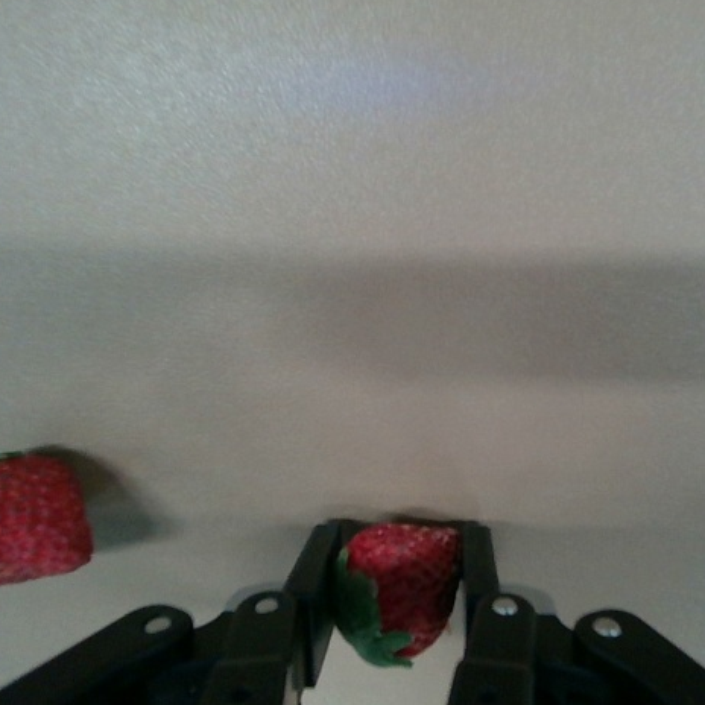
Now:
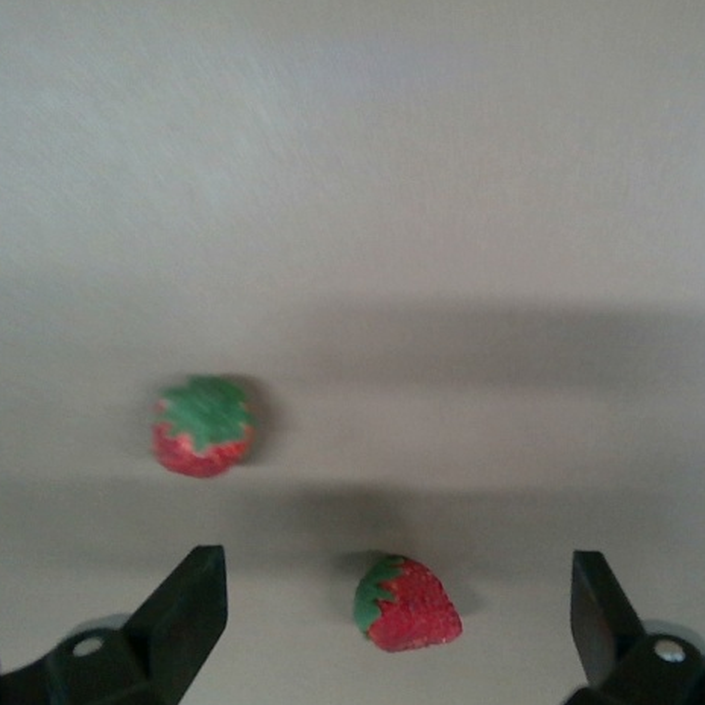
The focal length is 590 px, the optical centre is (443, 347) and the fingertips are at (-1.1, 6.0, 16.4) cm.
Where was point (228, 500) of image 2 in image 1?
out of view
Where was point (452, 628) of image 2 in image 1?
[61, 552]
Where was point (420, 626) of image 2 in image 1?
out of view
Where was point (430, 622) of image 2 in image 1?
[3, 541]
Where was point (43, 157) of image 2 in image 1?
out of view
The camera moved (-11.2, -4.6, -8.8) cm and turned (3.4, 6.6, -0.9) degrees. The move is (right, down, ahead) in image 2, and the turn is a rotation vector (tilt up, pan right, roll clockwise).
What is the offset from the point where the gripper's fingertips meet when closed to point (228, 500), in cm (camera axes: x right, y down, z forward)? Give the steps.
Match in image 1: out of view, so can't triangulate
Depth by eye: about 21.9 cm
Right of the camera = (x - centre x) * depth / focal length = (228 - 443) * 21.9 / 590 = -8.0 cm
Down from the camera = (y - centre y) * depth / focal length = (500 - 347) * 21.9 / 590 = 5.7 cm
From the fingertips = (right, down, depth) - fingertips = (-8.0, 5.7, 21.9) - (-1.1, 6.0, 16.4) = (-6.9, -0.3, 5.5) cm
Between the fingers? no
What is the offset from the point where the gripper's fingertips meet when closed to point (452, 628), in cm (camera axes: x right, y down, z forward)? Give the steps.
Match in image 1: (61, 552)
Lens distortion: small
Corrected for the turn = (61, 552) rotated by (-3.4, -6.6, 0.9) degrees = (-59, 605)
Disparity in x = -59 - 452 = -511 px
Pixels from centre = -59 - 443 = -502 px
Depth = (focal length * move right - pixels from centre * move ahead) / disparity = (590 * (-11.2) - (-502) * (-8.8)) / (-511) = (-6608 - 4417.6) / (-511) = -11025.6 / (-511) = 21.6 cm
Right of the camera = (x - centre x) * depth / focal length = (452 - 443) * 21.6 / 590 = 0.3 cm
Down from the camera = (y - centre y) * depth / focal length = (628 - 347) * 21.6 / 590 = 10.3 cm
From the fingertips = (right, down, depth) - fingertips = (0.3, 10.3, 21.6) - (-1.1, 6.0, 16.4) = (1.4, 4.3, 5.2) cm
Between the fingers? no
